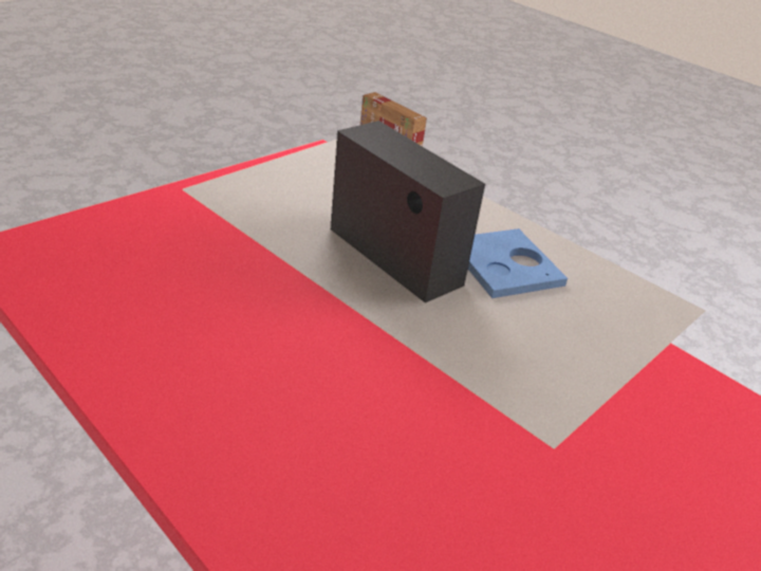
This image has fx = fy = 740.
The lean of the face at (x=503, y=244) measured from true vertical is 90°.
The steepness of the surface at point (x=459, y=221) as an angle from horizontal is 90°.
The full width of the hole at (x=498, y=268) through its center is 33mm.
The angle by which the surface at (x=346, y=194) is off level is 90°.
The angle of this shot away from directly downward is 55°.
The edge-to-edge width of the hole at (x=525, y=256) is 48mm.
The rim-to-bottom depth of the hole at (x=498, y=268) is 4mm.
